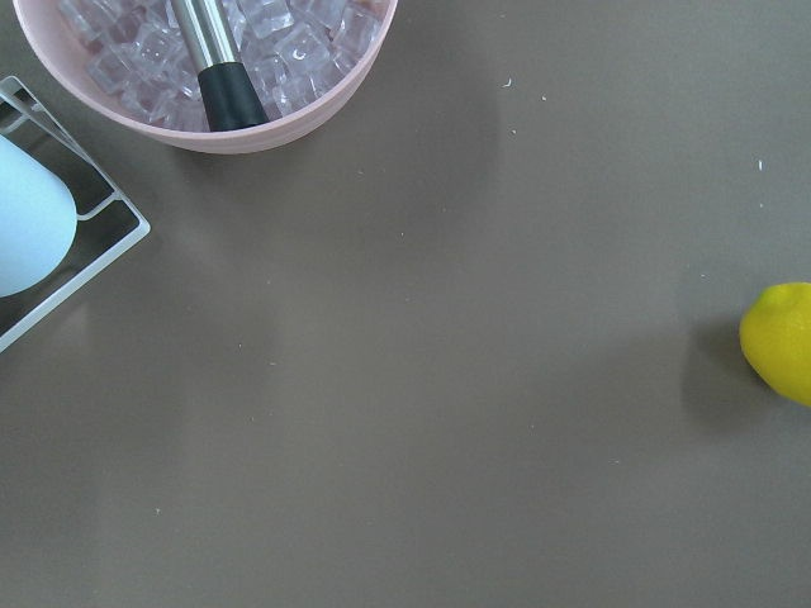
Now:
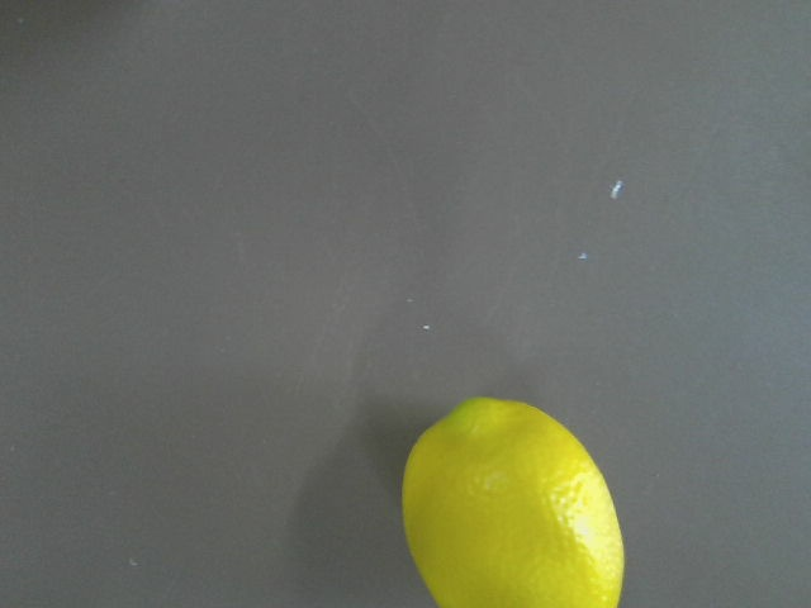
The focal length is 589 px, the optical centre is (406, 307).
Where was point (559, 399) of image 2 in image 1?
[786, 283]
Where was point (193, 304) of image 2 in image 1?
[586, 313]
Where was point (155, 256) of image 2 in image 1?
[558, 297]
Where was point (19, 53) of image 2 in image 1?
[452, 227]
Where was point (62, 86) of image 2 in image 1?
[478, 233]
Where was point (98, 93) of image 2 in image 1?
[496, 229]
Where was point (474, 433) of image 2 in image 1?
[775, 303]
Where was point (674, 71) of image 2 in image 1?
[757, 96]
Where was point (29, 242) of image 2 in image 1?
[496, 316]
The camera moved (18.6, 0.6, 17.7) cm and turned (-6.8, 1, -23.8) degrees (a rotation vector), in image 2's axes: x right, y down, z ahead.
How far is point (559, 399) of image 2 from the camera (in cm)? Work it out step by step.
Match in image 1: (786, 283)
Lens distortion: small
Without the rotation = (786, 283) rotated by (6.8, -1, 23.8) degrees = (762, 367)
Parallax in x = 762 - 559 = 203 px
Pixels from centre = 762 - 406 = 356 px
Depth = (focal length * move right - pixels from centre * move ahead) / parallax = (589 * 18.6 - 356 * 17.7) / 203 = (10955.4 - 6301.2) / 203 = 4654.2 / 203 = 22.9 cm
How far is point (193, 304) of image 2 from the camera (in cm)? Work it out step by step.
Match in image 1: (586, 313)
Lens distortion: small
Without the rotation = (586, 313) rotated by (6.8, -1, 23.8) degrees = (571, 315)
Parallax in x = 571 - 193 = 378 px
Pixels from centre = 571 - 406 = 165 px
Depth = (focal length * move right - pixels from centre * move ahead) / parallax = (589 * 18.6 - 165 * 17.7) / 378 = (10955.4 - 2920.5) / 378 = 8034.9 / 378 = 21.3 cm
